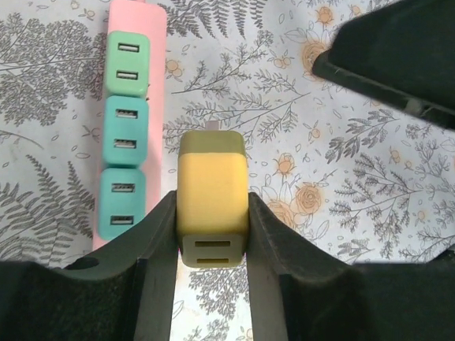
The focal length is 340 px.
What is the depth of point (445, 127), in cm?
18.0
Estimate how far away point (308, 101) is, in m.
0.333
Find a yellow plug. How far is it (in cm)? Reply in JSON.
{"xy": [211, 194], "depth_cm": 12.1}
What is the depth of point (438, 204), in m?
0.366
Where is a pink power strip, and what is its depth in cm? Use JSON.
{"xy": [137, 17], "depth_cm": 26.0}
